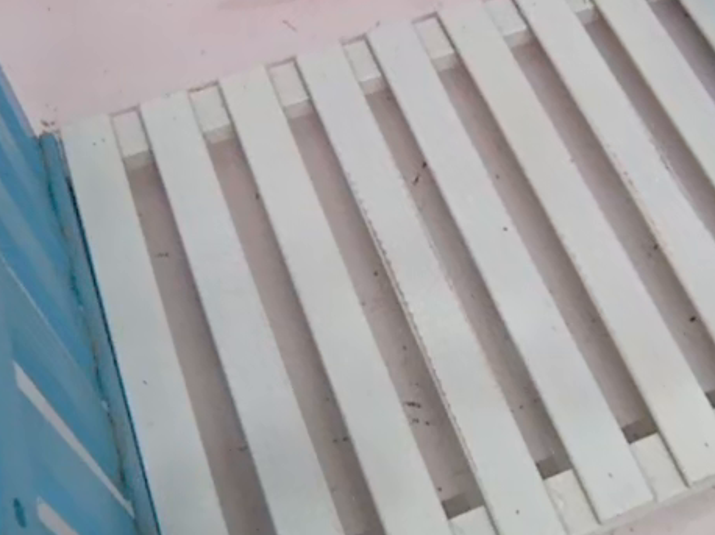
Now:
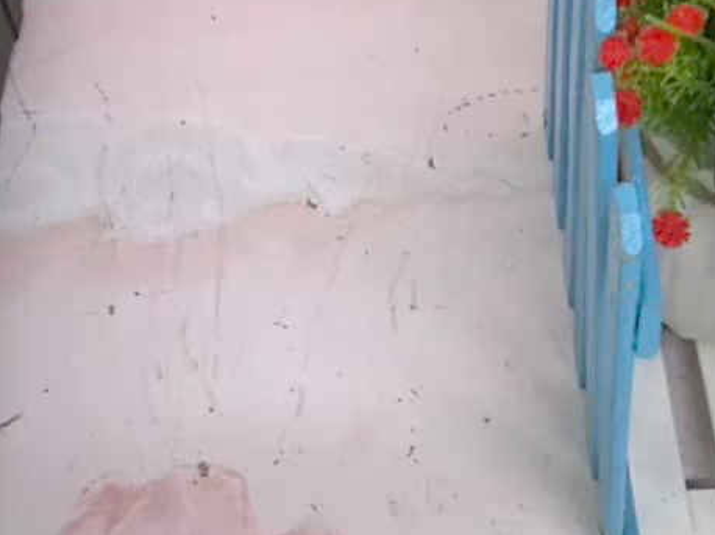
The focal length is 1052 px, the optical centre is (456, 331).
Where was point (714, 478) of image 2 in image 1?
out of view
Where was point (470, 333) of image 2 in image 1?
out of view
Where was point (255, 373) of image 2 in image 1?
out of view
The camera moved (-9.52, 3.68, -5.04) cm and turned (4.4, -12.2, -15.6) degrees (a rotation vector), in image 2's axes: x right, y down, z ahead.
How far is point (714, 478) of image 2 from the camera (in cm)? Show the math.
In image 1: out of view, so can't triangulate
Estimated depth ≈ 36.7 cm
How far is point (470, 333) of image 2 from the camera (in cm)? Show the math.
In image 1: out of view, so can't triangulate
Estimated depth ≈ 42.2 cm
